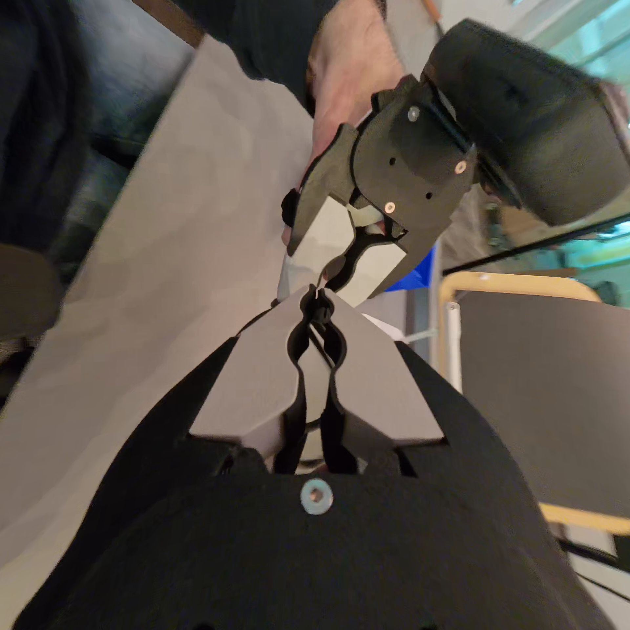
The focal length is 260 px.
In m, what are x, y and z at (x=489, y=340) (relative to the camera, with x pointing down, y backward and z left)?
(0.038, -0.399, -0.264)

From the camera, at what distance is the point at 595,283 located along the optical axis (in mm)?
4307

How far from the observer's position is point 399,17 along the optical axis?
1.036m

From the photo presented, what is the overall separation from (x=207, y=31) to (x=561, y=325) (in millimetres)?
553

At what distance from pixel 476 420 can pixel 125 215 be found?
1.263ft

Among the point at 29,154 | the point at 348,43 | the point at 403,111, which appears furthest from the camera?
the point at 29,154

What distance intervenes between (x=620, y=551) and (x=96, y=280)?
190.7cm

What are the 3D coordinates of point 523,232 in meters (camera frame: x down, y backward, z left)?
(-1.006, -3.234, -2.547)

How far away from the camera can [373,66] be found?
0.542ft

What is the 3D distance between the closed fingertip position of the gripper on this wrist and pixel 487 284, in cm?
40.1

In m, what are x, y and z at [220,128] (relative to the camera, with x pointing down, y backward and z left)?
(-0.292, -0.412, 0.148)

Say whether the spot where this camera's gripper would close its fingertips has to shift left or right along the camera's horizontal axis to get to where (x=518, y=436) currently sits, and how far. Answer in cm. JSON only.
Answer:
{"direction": "right", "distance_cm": 27.3}

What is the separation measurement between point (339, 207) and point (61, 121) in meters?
0.340

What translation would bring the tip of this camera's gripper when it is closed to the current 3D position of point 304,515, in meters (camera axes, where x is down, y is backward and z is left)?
(0.051, 0.105, 0.002)

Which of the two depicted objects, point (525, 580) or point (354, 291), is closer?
point (525, 580)

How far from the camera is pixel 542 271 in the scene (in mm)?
3614

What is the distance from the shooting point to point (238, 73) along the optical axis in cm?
45.6

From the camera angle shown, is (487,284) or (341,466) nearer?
(341,466)

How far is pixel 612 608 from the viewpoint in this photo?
8.799ft

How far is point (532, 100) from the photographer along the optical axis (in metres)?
0.069

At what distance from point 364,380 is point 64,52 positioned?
1.499 feet

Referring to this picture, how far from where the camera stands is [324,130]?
16.8 centimetres

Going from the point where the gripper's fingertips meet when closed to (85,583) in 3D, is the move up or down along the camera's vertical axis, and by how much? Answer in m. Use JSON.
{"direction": "down", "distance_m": 0.055}

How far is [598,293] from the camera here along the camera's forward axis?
4.242 meters

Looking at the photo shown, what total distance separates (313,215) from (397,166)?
50 mm

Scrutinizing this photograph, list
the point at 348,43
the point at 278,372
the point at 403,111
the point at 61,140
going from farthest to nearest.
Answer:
the point at 61,140 → the point at 348,43 → the point at 403,111 → the point at 278,372

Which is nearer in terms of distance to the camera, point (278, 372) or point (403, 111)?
point (278, 372)
